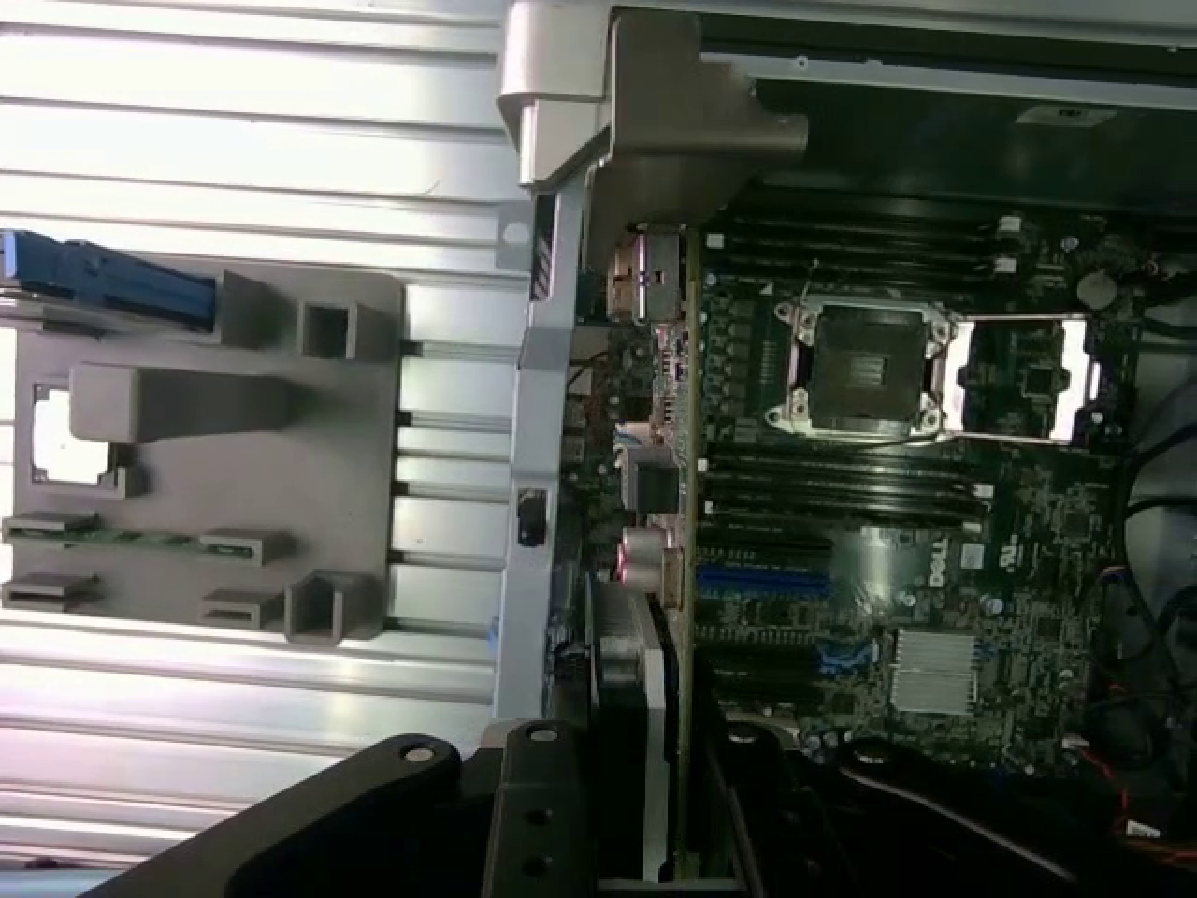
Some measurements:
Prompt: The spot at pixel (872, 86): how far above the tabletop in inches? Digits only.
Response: 6.4

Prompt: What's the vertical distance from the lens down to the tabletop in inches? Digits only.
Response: 16.2

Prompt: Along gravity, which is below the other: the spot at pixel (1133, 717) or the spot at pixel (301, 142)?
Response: spot at pixel (301, 142)

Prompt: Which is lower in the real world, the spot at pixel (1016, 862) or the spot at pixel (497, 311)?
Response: spot at pixel (497, 311)

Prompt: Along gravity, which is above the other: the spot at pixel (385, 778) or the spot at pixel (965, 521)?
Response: spot at pixel (385, 778)

